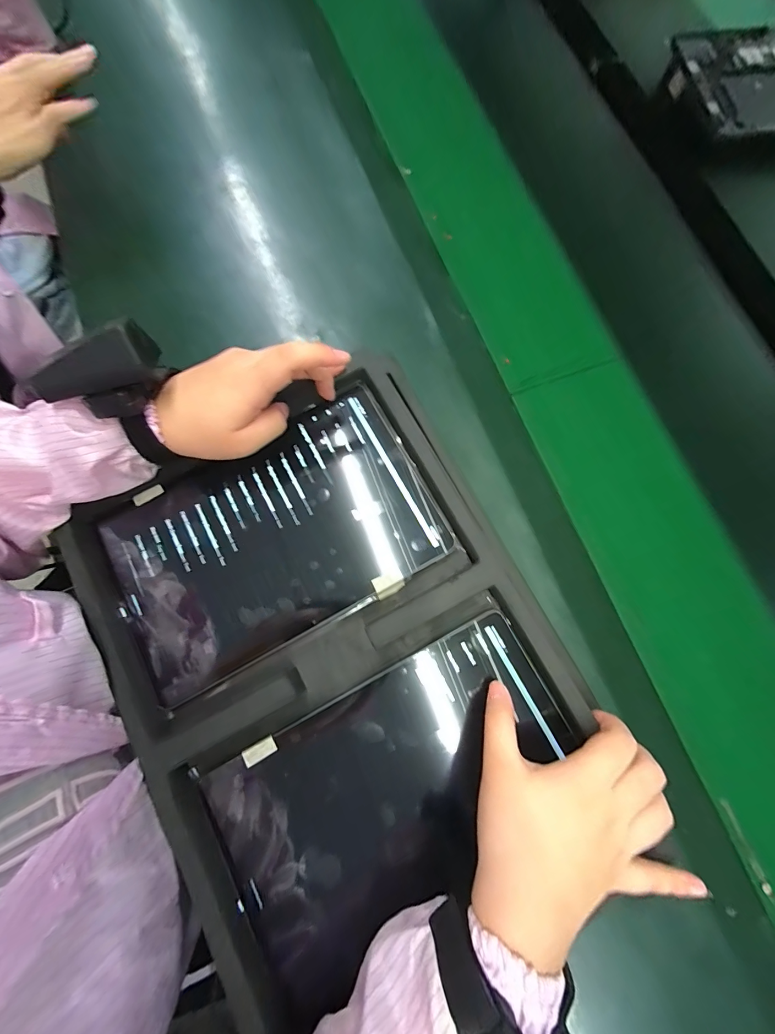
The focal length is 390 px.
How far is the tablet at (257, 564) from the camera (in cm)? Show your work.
Opposite edges: (124, 619), (415, 463)
True size ≈ 26.8 cm
Apparent size = √((415 - 124)² + (619 - 463)²) = 330 px
Distance from the camera = focal length · true size / apparent size = 390 · 26.8 / 330 = 31.7 cm
